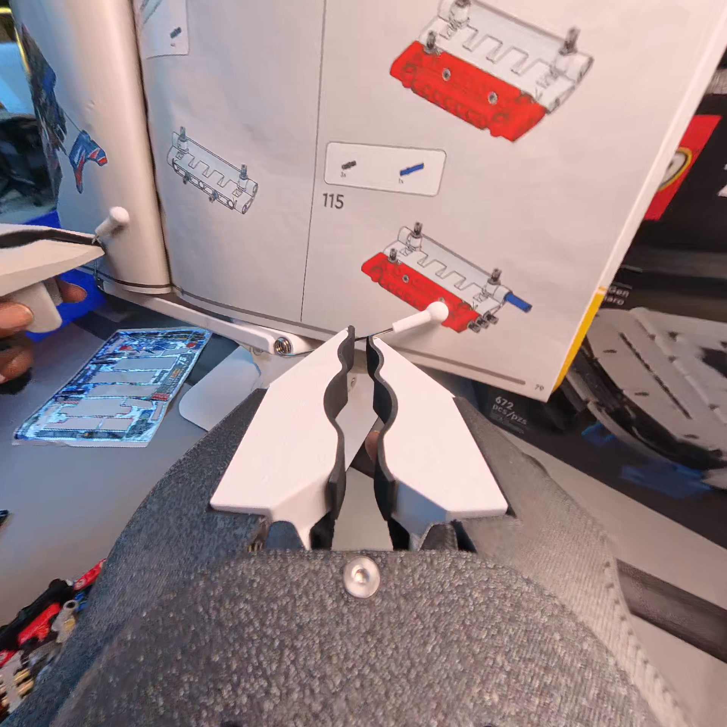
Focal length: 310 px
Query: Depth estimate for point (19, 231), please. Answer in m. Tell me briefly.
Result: In this image, the depth of point (19, 231) is roughly 0.188m.
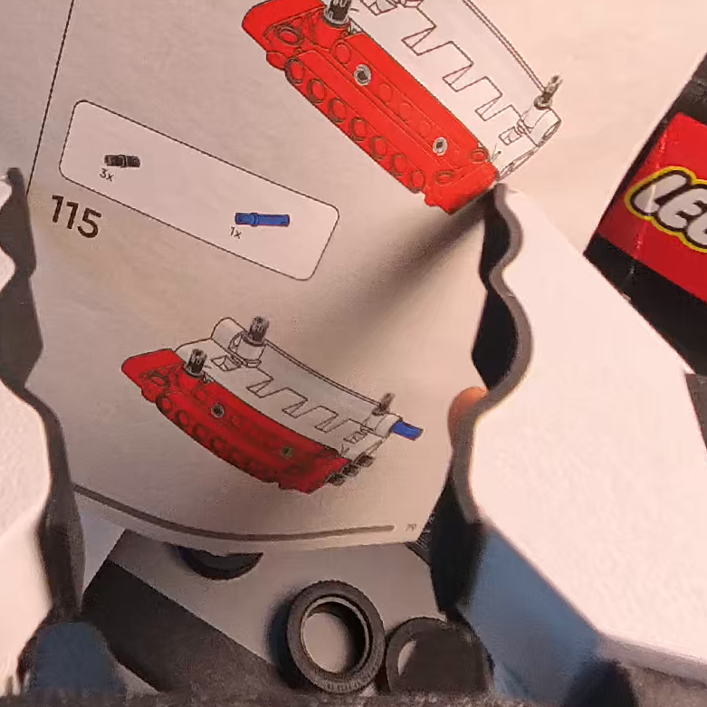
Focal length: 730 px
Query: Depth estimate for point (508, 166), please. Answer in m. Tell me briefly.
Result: In this image, the depth of point (508, 166) is roughly 0.128m.
